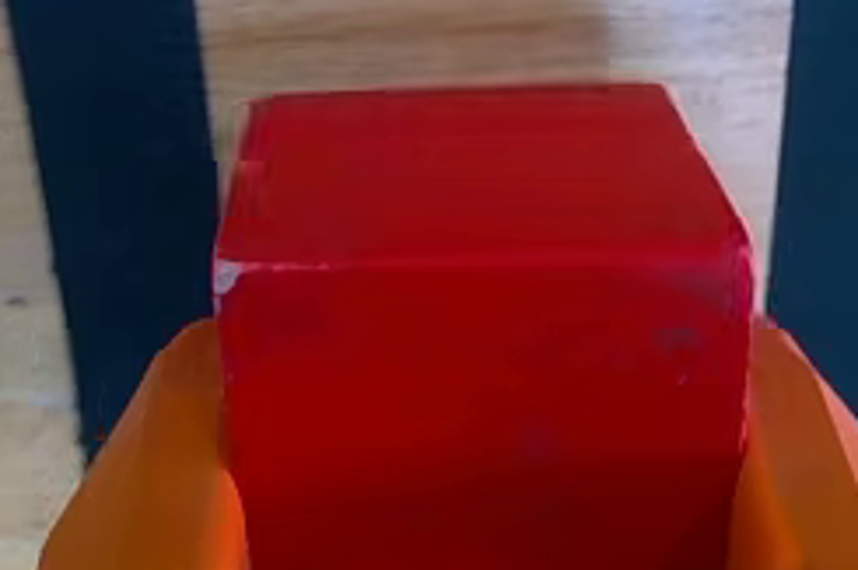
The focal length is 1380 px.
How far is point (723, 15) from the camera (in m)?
0.14
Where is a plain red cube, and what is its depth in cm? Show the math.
Location: (481, 291)
Edge pixels: (224, 388), (742, 373)
Span in pixels = sqrt((742 - 224)^2 + (388 - 373)^2) = 518 px
Physical span: about 4.1 cm
Distance from the camera = focal length * physical span / span in pixels = 1380 * 4.1 / 518 = 10.9 cm
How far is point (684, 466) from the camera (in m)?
0.11
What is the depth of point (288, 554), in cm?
11.7
